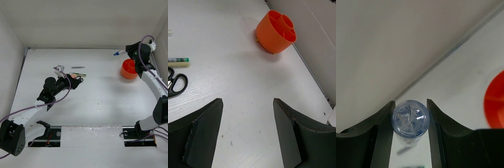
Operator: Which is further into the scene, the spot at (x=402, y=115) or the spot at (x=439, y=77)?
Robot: spot at (x=439, y=77)
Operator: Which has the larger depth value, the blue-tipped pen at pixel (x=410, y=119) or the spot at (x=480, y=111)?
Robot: spot at (x=480, y=111)
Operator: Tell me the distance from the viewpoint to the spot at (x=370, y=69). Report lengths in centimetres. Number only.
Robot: 48.1
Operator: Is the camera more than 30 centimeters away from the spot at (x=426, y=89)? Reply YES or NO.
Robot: YES.
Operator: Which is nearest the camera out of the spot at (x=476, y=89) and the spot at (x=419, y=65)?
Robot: spot at (x=476, y=89)
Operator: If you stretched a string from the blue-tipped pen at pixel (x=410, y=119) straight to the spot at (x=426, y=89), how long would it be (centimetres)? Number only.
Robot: 41.8
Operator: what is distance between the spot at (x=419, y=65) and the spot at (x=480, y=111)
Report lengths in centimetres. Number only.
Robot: 26.9
